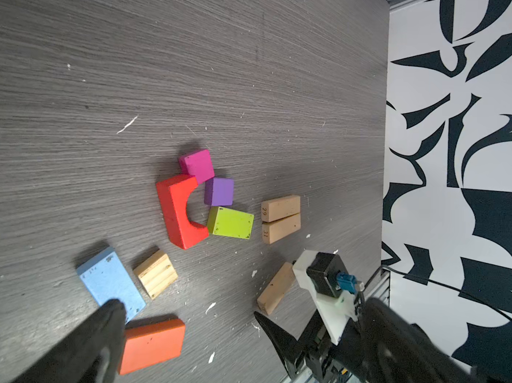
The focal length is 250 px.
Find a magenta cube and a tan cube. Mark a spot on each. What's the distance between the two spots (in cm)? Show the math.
Magenta cube: at (196, 163), depth ≈ 25.1 cm
Tan cube: at (157, 274), depth ≈ 22.9 cm
Offset across the image ≈ 10.4 cm
Depth offset = 25.1 - 22.9 = 2.2 cm
Total distance = sqrt(offset across the image^2 + depth offset^2) = sqrt(10.4^2 + 2.2^2) = 10.6 cm
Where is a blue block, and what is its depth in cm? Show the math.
Pixel: (103, 274)
Edge pixels: (93, 257), (132, 317)
Apparent size = sqrt((132 - 93)^2 + (317 - 257)^2) = 72 px
Physical size ≈ 6.2 cm
Depth = focal length * physical size / apparent size = 250 * 6.2 / 72 = 21.5 cm
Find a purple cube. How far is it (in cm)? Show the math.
Pixel: (220, 186)
Edge pixels: (204, 190), (233, 192)
Apparent size = sqrt((233 - 204)^2 + (192 - 190)^2) = 29 px
Physical size ≈ 3.3 cm
Depth = focal length * physical size / apparent size = 250 * 3.3 / 29 = 28.4 cm
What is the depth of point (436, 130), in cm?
64.4
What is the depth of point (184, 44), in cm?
25.2
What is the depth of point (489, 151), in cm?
57.6
